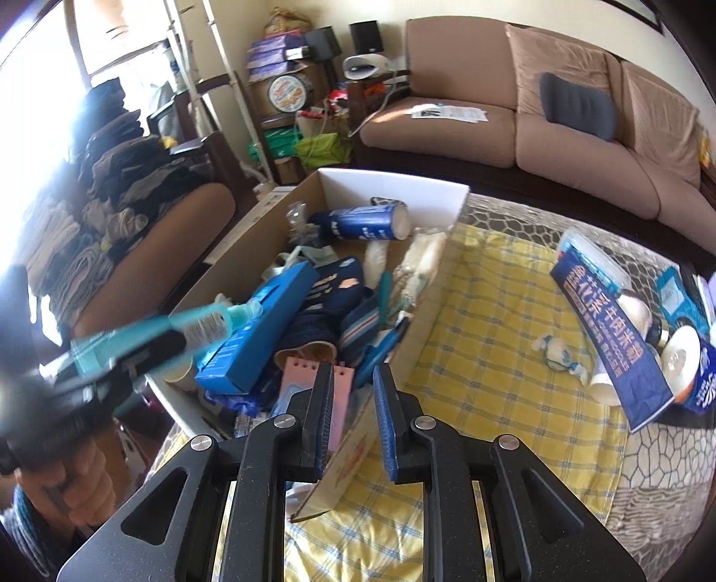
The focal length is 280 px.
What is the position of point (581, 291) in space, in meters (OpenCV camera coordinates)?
(0.290, -0.008, 0.255)

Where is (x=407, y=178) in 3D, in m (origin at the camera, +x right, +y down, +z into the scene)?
(0.080, -0.166, 0.354)

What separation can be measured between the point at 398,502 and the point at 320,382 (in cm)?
20.6

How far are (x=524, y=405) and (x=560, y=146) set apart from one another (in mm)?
924

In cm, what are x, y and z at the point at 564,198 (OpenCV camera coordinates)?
(74.2, -34.5, 69.9)

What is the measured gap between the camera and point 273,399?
22.8 centimetres

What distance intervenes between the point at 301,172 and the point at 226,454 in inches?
63.15

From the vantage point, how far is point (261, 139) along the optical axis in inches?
41.58

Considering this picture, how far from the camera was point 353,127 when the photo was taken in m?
0.995

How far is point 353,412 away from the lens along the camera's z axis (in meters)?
0.218

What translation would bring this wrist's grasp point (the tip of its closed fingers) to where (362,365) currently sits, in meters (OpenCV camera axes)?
(0.009, 0.023, 0.103)

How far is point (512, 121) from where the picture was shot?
31.69 inches

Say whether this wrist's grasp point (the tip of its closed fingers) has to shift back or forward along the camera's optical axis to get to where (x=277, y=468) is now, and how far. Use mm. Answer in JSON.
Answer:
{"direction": "back", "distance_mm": 70}

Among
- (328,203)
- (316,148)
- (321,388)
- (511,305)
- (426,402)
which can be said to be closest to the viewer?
(321,388)

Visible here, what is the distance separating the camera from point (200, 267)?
74.6 cm

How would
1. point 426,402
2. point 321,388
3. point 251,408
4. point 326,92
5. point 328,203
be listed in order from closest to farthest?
point 321,388 → point 251,408 → point 426,402 → point 328,203 → point 326,92

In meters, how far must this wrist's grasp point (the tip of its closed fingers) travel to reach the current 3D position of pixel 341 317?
0.133

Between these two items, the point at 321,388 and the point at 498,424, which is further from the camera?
the point at 498,424

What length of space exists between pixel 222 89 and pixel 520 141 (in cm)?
154.7

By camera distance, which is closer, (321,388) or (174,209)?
(321,388)

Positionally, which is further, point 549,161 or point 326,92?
point 326,92

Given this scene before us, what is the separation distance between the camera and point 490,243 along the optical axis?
389 millimetres

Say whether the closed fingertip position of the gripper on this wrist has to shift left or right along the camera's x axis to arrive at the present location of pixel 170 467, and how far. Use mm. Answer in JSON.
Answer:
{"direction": "left", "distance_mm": 48}

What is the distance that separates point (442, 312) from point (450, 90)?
131.4cm

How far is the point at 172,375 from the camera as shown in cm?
26.1

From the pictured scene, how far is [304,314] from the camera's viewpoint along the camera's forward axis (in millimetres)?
256

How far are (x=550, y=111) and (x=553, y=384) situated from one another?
1.134 metres
